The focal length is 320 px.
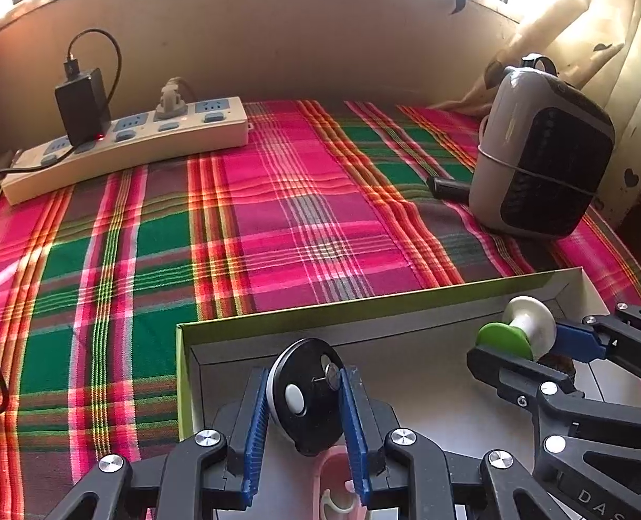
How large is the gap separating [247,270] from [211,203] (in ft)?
0.225

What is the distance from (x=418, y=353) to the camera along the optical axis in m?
0.151

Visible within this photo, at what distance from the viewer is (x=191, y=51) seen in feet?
1.061

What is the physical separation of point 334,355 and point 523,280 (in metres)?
0.115

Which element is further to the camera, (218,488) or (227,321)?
(227,321)

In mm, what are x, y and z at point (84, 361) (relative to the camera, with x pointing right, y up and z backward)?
(-119, -49, -126)

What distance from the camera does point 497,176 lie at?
195mm

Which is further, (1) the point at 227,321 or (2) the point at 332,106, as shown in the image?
(2) the point at 332,106

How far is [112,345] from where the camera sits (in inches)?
5.29

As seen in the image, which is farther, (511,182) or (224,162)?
(224,162)

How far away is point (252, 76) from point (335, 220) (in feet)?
0.934

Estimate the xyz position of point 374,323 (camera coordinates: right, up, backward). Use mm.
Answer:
(24, -28, -142)

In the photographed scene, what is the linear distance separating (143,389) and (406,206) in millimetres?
205

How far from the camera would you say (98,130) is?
228mm

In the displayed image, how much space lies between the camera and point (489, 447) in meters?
0.121

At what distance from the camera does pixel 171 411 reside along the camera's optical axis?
4.67 inches

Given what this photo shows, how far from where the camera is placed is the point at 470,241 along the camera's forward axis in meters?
0.219

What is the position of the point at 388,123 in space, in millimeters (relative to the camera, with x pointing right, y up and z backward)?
(80, 161, -352)

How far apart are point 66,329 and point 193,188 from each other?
135 mm

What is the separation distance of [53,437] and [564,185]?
0.348 m

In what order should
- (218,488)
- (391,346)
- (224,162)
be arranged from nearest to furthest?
(218,488) → (391,346) → (224,162)

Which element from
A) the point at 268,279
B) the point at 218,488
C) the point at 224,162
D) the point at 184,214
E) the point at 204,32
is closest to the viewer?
the point at 218,488

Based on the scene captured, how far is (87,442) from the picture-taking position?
0.100m
